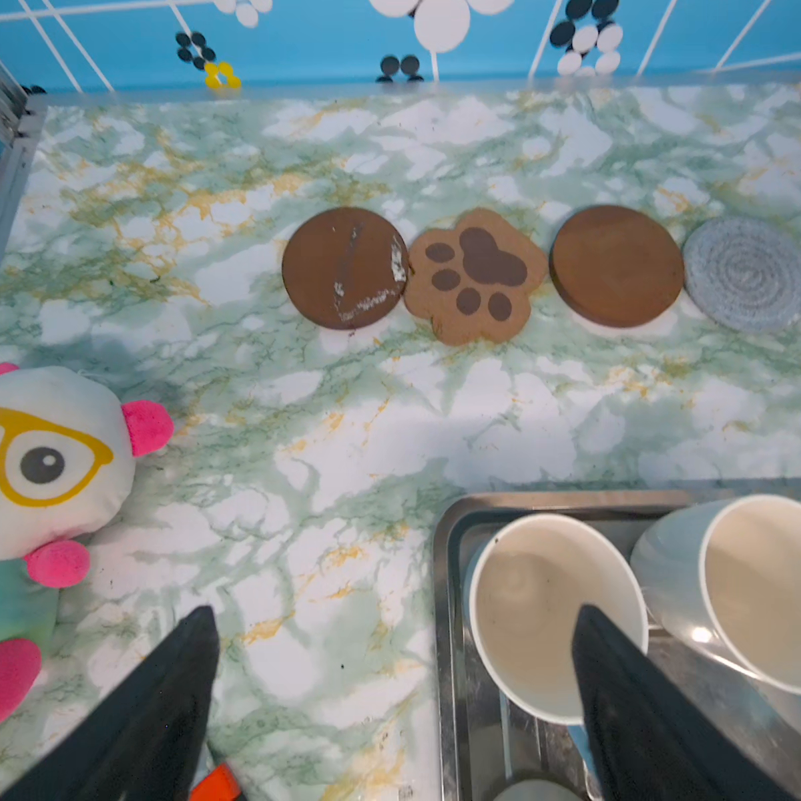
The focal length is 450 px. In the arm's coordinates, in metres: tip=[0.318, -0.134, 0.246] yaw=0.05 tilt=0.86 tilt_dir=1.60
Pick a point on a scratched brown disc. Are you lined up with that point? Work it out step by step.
Scratched brown disc: at (345, 265)
Going straight down, the gripper lands at: (382, 589)
Offset right in the image ≈ -0.031 m
Offset up in the image ≈ 0.246 m
Image right, in the arm's axes = (cos(yaw), sin(yaw)) = (cos(0.05), sin(0.05)) = (0.999, 0.050)
Image up, in the arm's axes = (-sin(yaw), cos(yaw)) = (-0.050, 0.999)
Move = offset right × image right + offset up × image up = -0.031 × (0.999, 0.050) + 0.246 × (-0.050, 0.999) = (-0.043, 0.244) m
Target = tip + move = (0.318, -0.134) + (-0.043, 0.244) = (0.275, 0.110) m
Distance to move = √((-0.043)² + 0.244²) = 0.248 m
Lined up (within 0.02 m)? 0.248 ≥ 0.02, so no
